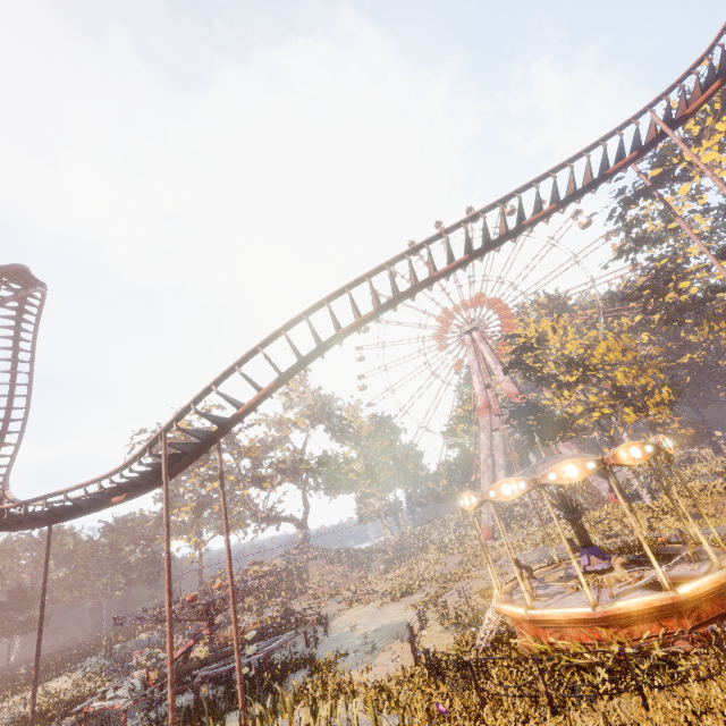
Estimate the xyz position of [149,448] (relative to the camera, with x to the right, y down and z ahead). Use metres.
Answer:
(-7.65, 3.06, 12.98)

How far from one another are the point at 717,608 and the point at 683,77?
1997 centimetres

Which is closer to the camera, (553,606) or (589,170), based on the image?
(553,606)

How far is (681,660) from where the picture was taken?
30.1 feet

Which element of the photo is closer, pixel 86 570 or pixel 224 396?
pixel 224 396

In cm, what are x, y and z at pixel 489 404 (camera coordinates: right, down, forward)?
(1703, 557, 4888)

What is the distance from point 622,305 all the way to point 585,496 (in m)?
33.8

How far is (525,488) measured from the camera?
37.7ft

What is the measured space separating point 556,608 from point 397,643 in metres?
8.87

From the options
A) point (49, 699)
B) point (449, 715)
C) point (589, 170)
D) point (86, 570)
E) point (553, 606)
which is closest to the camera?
point (449, 715)

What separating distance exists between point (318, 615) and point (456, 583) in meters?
9.86

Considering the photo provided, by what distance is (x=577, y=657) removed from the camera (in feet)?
32.7

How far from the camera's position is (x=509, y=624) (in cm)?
1556

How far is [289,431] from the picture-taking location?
64.5 m

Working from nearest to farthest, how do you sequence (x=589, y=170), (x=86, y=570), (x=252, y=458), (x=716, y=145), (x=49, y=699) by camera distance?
(x=589, y=170) < (x=49, y=699) < (x=716, y=145) < (x=252, y=458) < (x=86, y=570)

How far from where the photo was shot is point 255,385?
485 inches

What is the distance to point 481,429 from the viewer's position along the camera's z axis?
158ft

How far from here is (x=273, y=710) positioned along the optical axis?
12.9 metres

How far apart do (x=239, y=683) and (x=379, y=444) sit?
6983 cm

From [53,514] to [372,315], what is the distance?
54.0 ft

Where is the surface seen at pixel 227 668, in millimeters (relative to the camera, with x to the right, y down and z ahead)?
(-6395, 14422, 17125)

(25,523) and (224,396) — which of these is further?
(25,523)

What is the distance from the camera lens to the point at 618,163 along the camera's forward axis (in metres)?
15.5
